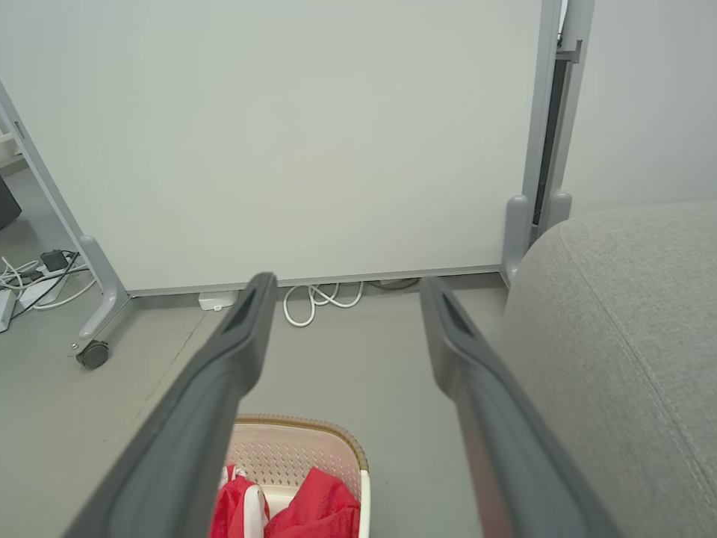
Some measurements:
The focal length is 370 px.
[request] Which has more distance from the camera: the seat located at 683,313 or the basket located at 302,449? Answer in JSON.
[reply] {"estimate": "basket"}
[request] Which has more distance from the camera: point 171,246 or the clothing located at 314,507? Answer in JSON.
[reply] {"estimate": "point 171,246"}
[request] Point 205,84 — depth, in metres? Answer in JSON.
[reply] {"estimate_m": 0.628}
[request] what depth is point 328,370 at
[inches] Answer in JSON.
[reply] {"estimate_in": 28.7}
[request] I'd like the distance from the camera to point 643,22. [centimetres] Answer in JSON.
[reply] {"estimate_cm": 54.0}
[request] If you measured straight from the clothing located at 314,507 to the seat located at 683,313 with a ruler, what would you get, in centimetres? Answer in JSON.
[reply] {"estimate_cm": 42.6}
